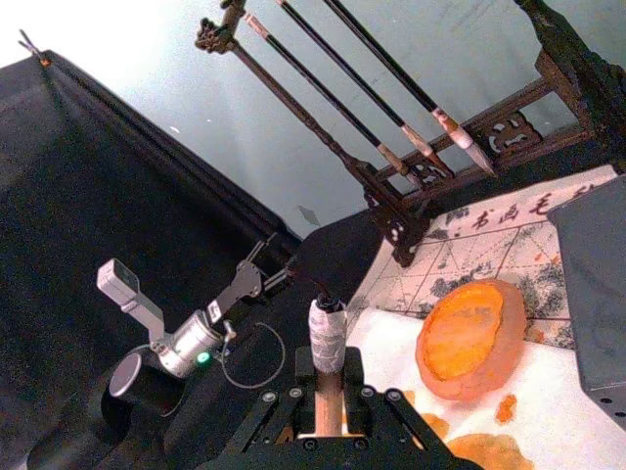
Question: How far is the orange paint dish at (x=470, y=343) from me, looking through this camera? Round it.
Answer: It's about 28 cm away.

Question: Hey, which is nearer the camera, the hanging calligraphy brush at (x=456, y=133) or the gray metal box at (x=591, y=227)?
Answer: The gray metal box is in front.

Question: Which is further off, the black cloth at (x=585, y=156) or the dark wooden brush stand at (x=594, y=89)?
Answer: It would be the black cloth.

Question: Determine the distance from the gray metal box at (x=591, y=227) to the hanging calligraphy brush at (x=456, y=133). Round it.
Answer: approx 15 cm

